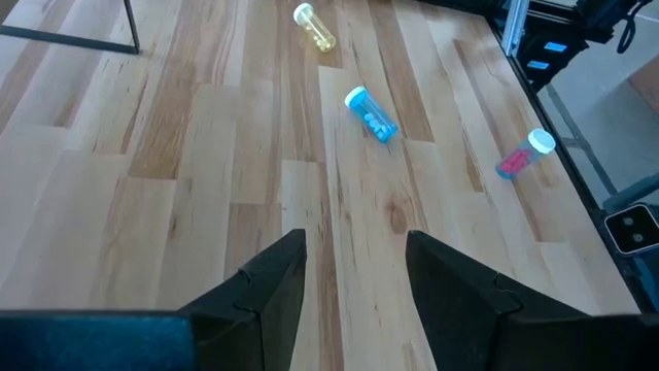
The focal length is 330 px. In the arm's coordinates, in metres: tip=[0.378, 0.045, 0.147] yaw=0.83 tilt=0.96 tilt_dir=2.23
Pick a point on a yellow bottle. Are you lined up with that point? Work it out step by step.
Yellow bottle: pixel (305, 17)
Spot straight below the gripper: (293, 337)
Error right in the image ≈ -0.014 m, ignoring height (the point only appears right of the landing spot because of the viewpoint)
Error up in the image ≈ 0.367 m
Image right, in the arm's axes = (cos(yaw), sin(yaw)) = (cos(0.83), sin(0.83)) = (0.675, 0.738)
Image up, in the arm's axes = (-sin(yaw), cos(yaw)) = (-0.738, 0.675)
Move = error right × image right + error up × image up = -0.014 × (0.675, 0.738) + 0.367 × (-0.738, 0.675) = (-0.280, 0.237) m
Goal = tip + move = (0.378, 0.045) + (-0.280, 0.237) = (0.098, 0.282) m
Length of the move = √((-0.280)² + 0.237²) = 0.367 m
Lined up (within 0.02 m)? 0.367 ≥ 0.02, so no
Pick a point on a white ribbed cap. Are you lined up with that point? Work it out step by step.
White ribbed cap: pixel (357, 89)
Spot straight below the gripper: (293, 337)
Error right in the image ≈ 0.049 m
Error up in the image ≈ 0.244 m
Image right, in the arm's axes = (cos(yaw), sin(yaw)) = (cos(0.83), sin(0.83)) = (0.675, 0.738)
Image up, in the arm's axes = (-sin(yaw), cos(yaw)) = (-0.738, 0.675)
Move = error right × image right + error up × image up = 0.049 × (0.675, 0.738) + 0.244 × (-0.738, 0.675) = (-0.147, 0.201) m
Goal = tip + move = (0.378, 0.045) + (-0.147, 0.201) = (0.231, 0.246) m
Length of the move = √((-0.147)² + 0.201²) = 0.249 m
Lined up (within 0.02 m)? 0.249 ≥ 0.02, so no
